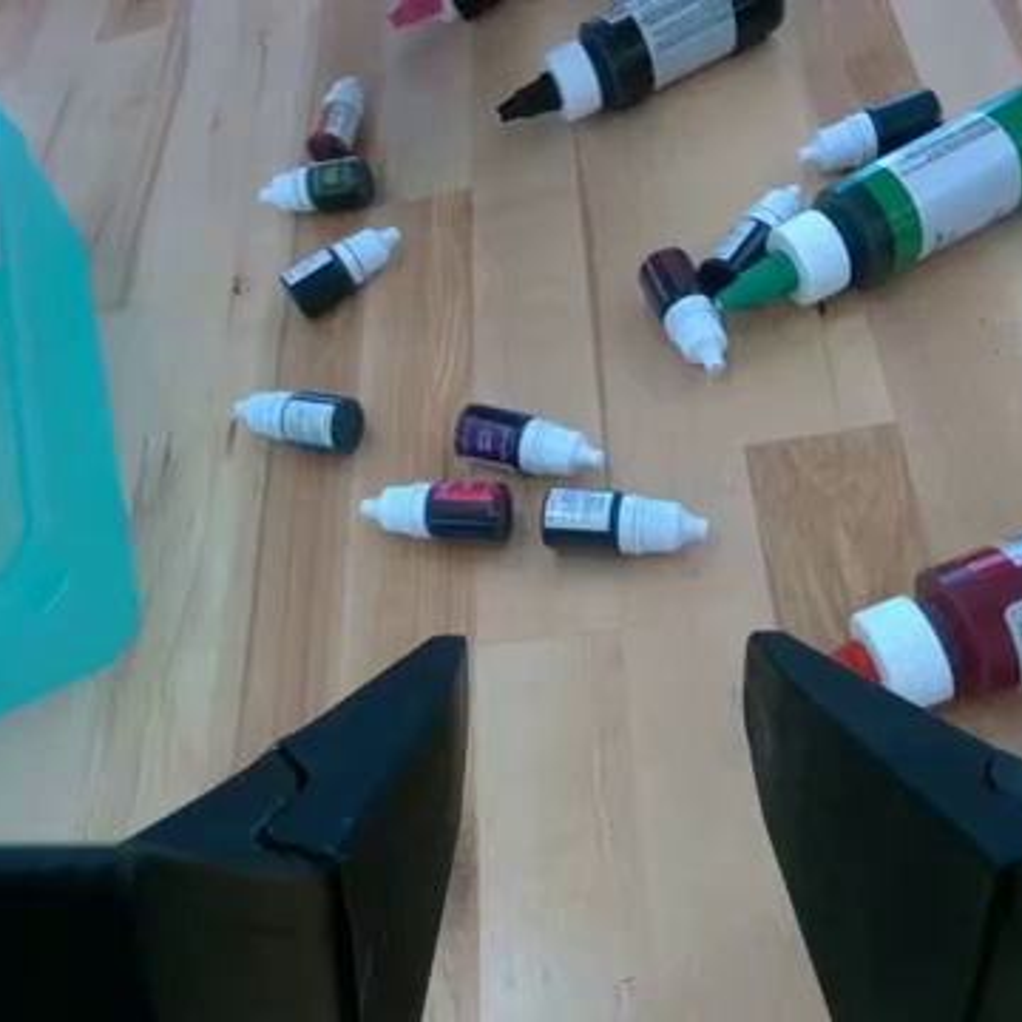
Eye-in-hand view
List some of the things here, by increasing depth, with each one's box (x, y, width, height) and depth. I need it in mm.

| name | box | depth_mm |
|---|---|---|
| small dropper bottle | [542, 488, 168, 68] | 271 |
| small dropper bottle | [454, 403, 151, 74] | 290 |
| small dropper bottle | [639, 247, 91, 128] | 299 |
| small dropper bottle | [698, 185, 108, 110] | 304 |
| black bottle | [236, 392, 130, 62] | 313 |
| small dropper bottle | [801, 88, 142, 85] | 321 |
| black bottle | [281, 227, 119, 91] | 351 |
| small dropper bottle | [307, 77, 59, 85] | 397 |

